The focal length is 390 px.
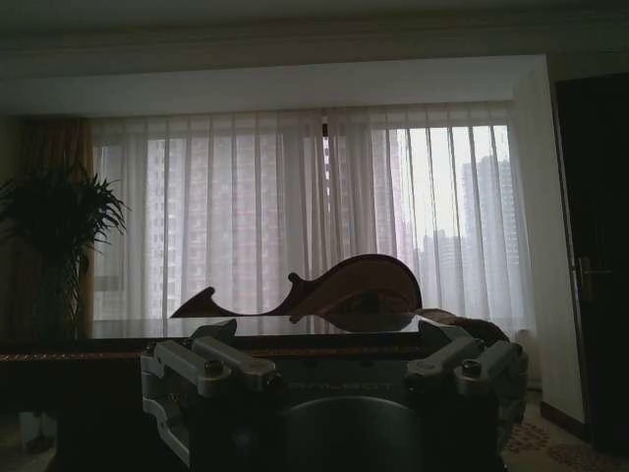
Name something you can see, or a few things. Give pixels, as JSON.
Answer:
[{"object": "table", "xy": [108, 329]}]

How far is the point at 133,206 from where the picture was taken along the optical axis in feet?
10.522

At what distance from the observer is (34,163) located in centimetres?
307.1

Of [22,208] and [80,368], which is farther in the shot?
[22,208]

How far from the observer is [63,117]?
121.67 inches

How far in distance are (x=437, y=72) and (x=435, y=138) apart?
79.4 centimetres

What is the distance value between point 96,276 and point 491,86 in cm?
339.8

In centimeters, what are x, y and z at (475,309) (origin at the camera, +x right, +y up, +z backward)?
(129.8, -56.1, -301.7)

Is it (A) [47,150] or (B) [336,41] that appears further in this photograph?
(A) [47,150]

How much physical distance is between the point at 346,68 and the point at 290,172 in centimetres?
102.7

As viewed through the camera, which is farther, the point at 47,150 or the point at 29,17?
the point at 47,150

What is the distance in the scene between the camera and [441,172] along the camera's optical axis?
3.160 meters

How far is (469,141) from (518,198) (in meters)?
0.614

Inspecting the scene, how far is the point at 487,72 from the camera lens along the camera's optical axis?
2.489 meters

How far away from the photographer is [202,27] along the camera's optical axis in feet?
7.677

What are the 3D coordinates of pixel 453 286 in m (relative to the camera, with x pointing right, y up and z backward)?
(1.136, -0.385, -3.045)

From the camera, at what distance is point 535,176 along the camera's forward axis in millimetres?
2453

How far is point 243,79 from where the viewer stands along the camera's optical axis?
251.2cm
